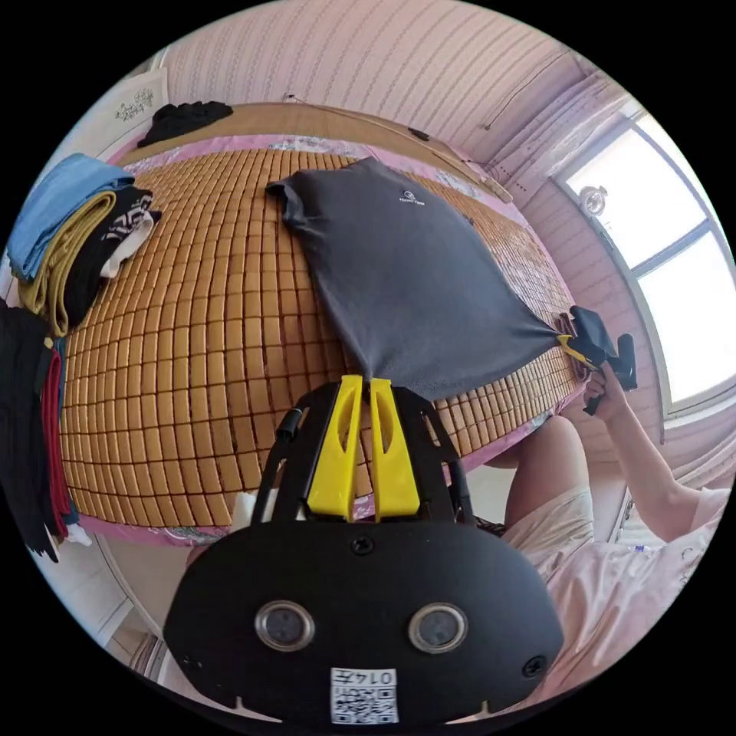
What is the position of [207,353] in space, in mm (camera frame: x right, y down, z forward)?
(-220, -28, 242)

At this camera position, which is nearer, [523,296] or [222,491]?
[222,491]

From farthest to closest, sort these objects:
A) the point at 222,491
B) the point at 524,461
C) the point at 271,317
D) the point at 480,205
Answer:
the point at 480,205
the point at 524,461
the point at 271,317
the point at 222,491

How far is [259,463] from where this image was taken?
0.761ft

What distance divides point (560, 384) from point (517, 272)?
1.366 ft

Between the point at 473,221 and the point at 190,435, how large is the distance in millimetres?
939

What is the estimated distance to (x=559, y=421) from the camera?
488 mm

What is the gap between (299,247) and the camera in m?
0.330

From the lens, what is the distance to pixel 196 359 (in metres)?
0.233

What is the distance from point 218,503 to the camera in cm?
19.9

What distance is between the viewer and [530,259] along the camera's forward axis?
2.432 ft

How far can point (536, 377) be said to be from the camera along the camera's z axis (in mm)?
486

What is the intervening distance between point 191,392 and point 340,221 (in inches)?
13.57

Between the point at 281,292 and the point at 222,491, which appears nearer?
the point at 222,491

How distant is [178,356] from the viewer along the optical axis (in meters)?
0.224

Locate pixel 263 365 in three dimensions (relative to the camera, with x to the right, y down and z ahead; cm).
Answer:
(-14.2, -1.3, 26.6)

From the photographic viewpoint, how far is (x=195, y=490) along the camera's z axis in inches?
7.55

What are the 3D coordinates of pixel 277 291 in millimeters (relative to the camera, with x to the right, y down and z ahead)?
(-141, -127, 298)

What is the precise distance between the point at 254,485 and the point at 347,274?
31.6 centimetres

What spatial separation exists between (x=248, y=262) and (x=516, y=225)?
1296 mm

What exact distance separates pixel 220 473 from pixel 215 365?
13.9 centimetres

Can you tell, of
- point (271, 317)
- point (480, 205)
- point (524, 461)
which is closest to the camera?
point (271, 317)

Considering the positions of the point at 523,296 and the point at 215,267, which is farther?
the point at 523,296
